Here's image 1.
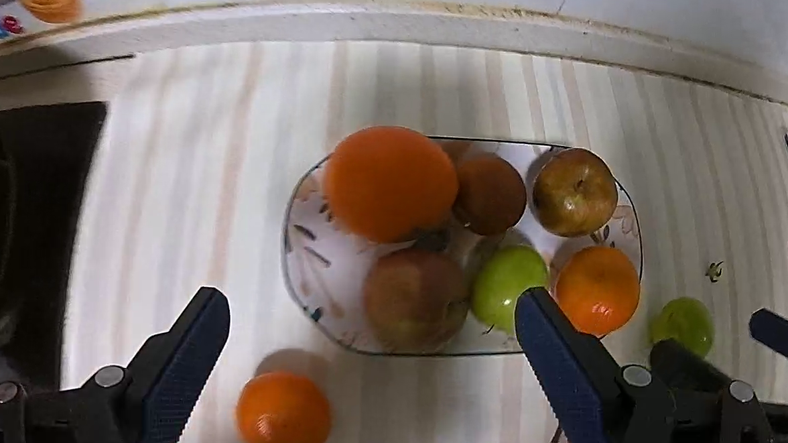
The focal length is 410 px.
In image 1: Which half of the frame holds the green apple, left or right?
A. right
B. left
A.
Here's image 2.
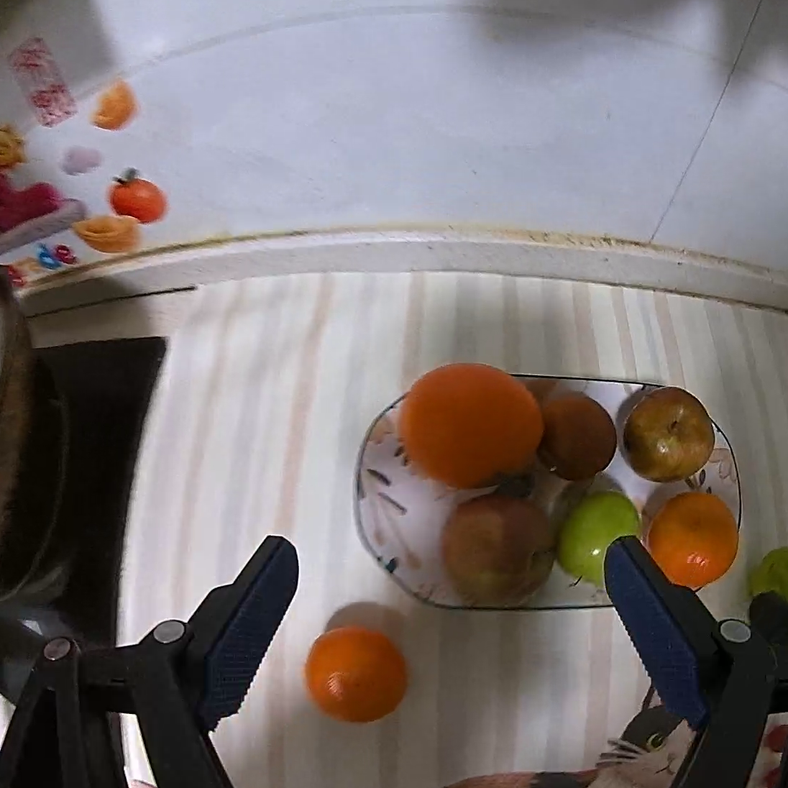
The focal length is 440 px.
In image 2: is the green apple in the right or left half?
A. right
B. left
A.
